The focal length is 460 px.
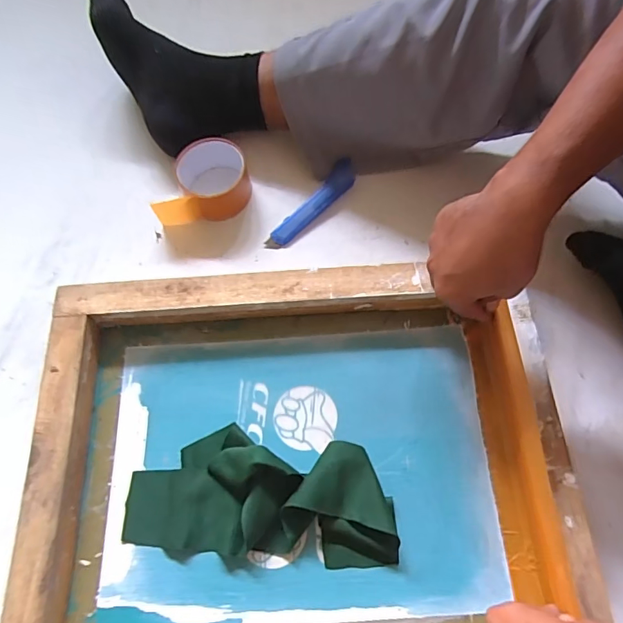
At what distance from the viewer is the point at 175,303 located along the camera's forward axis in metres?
0.47

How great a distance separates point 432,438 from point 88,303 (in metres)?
0.37

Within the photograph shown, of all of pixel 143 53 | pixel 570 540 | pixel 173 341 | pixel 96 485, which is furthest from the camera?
pixel 143 53

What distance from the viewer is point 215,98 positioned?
1.888 ft

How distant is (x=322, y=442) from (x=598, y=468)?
25.9 cm

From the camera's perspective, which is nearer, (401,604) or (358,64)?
(401,604)

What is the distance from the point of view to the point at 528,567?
1.312 feet

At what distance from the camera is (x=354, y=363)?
478 millimetres

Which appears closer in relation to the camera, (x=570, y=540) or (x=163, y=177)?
(x=570, y=540)

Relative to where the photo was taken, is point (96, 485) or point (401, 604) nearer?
point (401, 604)

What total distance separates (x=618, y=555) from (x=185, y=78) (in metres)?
0.67

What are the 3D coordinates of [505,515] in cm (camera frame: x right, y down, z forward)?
(17.9, 18.8, 42.8)

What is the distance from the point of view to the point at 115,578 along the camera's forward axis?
1.339 ft

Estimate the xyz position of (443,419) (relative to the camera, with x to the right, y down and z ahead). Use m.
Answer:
(0.129, 0.105, 0.453)

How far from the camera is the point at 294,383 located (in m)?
0.47

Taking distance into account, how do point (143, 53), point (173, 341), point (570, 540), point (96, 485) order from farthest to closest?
point (143, 53) → point (173, 341) → point (96, 485) → point (570, 540)

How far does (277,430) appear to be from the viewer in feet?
1.49

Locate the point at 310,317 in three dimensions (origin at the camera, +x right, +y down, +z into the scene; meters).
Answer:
(-0.001, 0.007, 0.504)

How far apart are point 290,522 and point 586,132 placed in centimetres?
37.7

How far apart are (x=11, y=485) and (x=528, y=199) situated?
0.52 m

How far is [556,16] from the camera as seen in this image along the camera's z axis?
15.46 inches

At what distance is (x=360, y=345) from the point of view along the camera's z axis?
0.49 meters

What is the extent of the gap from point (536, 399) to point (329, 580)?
0.812 feet
